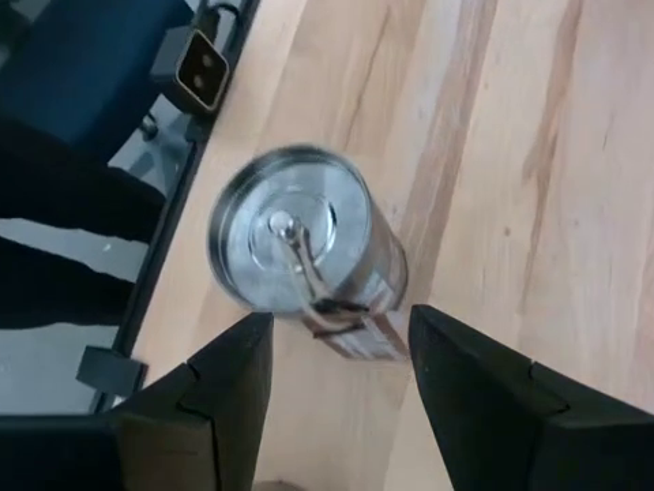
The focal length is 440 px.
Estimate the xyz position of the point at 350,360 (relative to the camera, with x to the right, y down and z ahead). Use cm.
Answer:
(1.3, 6.5, 25.0)

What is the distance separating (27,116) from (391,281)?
3.448 feet

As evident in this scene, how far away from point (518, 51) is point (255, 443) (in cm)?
27.8

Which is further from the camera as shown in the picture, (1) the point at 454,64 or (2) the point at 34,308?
(2) the point at 34,308

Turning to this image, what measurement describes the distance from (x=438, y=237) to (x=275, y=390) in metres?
0.129

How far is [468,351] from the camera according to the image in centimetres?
8.0

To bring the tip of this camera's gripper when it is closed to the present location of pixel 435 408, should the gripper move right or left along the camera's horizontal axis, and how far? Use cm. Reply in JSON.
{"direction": "right", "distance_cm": 1.9}

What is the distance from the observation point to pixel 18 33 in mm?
1055

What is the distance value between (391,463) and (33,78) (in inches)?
45.64

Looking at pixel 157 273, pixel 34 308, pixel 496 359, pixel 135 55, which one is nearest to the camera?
pixel 496 359

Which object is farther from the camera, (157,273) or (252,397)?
(157,273)

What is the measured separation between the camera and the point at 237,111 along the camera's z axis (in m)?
0.334

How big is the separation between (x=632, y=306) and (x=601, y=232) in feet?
0.125

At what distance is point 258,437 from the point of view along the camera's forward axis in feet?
0.278

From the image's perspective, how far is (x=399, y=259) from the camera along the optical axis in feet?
0.776

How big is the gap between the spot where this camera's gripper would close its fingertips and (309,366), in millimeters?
156

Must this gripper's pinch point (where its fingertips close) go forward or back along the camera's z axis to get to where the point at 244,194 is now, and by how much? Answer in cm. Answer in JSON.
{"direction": "forward", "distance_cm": 8.9}

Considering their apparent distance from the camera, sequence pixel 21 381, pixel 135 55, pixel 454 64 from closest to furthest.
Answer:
pixel 454 64 < pixel 135 55 < pixel 21 381

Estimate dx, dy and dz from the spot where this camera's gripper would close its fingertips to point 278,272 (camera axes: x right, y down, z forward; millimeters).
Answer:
(-23, -9, 70)

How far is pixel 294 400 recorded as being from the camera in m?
0.253

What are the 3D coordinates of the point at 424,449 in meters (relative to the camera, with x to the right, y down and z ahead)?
(0.049, 0.103, 0.224)

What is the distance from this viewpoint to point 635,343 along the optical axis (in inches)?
8.32

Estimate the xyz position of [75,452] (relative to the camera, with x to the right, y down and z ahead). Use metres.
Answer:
(-0.020, 0.017, 0.034)

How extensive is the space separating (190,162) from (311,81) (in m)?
0.110

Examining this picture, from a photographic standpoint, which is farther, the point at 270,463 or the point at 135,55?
the point at 135,55

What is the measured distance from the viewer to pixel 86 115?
0.867 metres

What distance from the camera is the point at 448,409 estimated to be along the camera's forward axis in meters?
0.086
